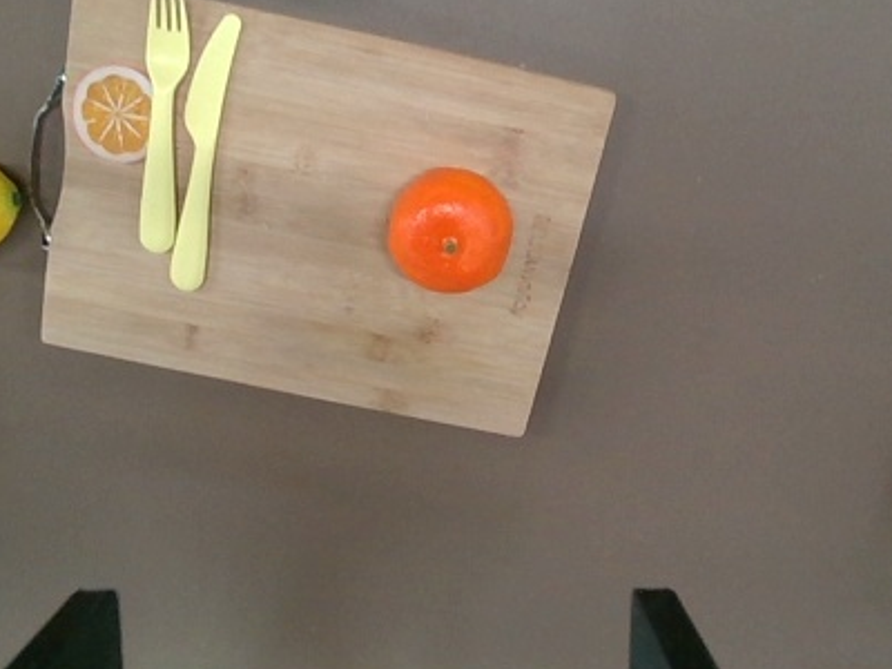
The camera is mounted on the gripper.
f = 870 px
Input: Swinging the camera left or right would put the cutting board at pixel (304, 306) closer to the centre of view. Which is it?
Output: left
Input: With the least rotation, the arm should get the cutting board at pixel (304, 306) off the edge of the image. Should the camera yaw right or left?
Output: right
